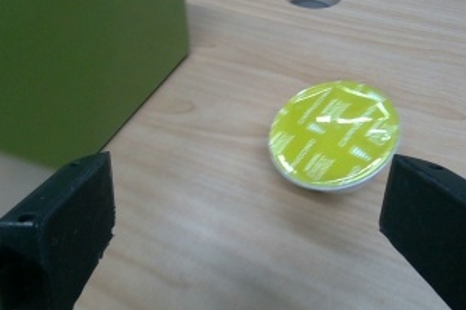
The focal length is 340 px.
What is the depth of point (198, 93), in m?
0.21
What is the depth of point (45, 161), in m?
0.15
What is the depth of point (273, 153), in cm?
16.3
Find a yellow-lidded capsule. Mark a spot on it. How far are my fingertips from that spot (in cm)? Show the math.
Where the fingertips would meet: pixel (240, 176), depth ≈ 11.2 cm
Yellow-lidded capsule: pixel (335, 134), depth ≈ 15.9 cm
Forward = object depth - fingertip depth = 15.9 - 11.2 = 4.7 cm
Right of the fingertips ≈ 4.9 cm
Down from the fingertips ≈ -1.7 cm
Distance = √(forward² + right² + down²) = √(4.7² + 4.9² + (-1.7)²) = 7.0 cm
